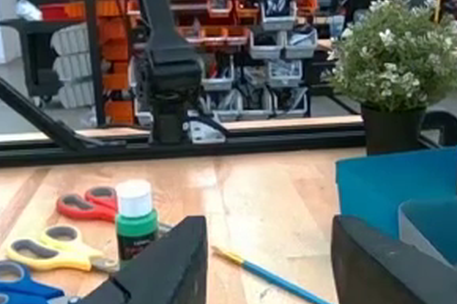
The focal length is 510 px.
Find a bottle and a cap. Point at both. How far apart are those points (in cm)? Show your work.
Bottle: pixel (137, 222), depth ≈ 39.2 cm
Cap: pixel (133, 189), depth ≈ 39.2 cm
Difference across the image ≈ 2.6 cm
Depth difference = 39.2 − 39.2 = 0.0 cm
Distance = √(difference across the image² + depth difference²) = √(2.6² + 0.0²) = 2.6 cm
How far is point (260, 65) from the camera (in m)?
2.411
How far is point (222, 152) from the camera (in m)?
0.772
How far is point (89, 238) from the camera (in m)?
0.529
